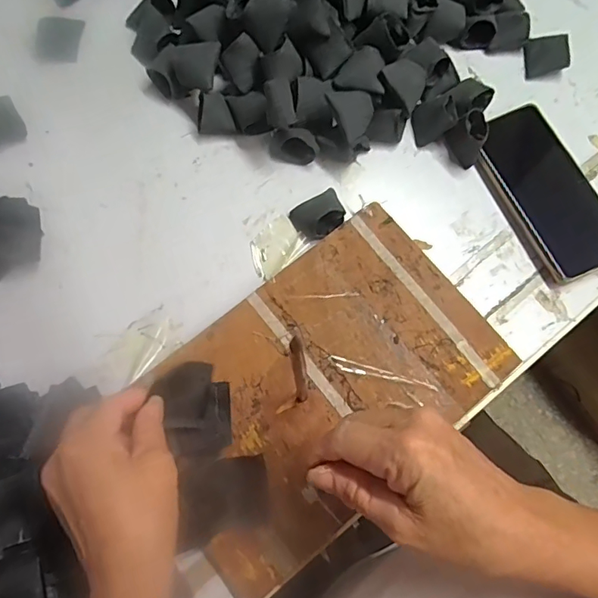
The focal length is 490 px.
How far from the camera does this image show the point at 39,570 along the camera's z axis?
1.108 feet

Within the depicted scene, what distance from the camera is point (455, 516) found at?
0.738ft

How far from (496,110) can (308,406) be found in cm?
32.9

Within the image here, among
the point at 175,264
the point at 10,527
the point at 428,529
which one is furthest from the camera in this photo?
the point at 175,264

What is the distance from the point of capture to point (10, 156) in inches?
17.15

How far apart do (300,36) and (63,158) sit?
0.234 m

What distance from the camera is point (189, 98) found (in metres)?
0.453

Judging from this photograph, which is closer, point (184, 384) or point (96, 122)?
point (184, 384)

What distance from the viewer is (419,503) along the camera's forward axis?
227 mm

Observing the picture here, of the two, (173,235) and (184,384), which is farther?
(173,235)

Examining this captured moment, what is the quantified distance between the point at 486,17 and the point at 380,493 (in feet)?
1.479

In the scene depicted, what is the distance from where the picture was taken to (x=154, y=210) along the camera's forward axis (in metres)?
0.426

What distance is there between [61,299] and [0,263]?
0.055 metres

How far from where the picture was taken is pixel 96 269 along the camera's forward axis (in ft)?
1.351

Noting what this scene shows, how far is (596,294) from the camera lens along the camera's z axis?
0.414 meters

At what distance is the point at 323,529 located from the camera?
13.82 inches

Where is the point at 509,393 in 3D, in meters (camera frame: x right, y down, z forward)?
(0.490, 0.219, 1.136)

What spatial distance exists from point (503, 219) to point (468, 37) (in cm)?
18.7

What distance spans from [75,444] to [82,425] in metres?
0.013

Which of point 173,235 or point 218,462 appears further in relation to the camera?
point 173,235

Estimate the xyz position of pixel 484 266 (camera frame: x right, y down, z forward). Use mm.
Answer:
(159, -28, 418)

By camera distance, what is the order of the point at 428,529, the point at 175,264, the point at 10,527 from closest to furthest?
the point at 428,529
the point at 10,527
the point at 175,264

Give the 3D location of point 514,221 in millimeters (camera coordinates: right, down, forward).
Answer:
(188, -68, 426)
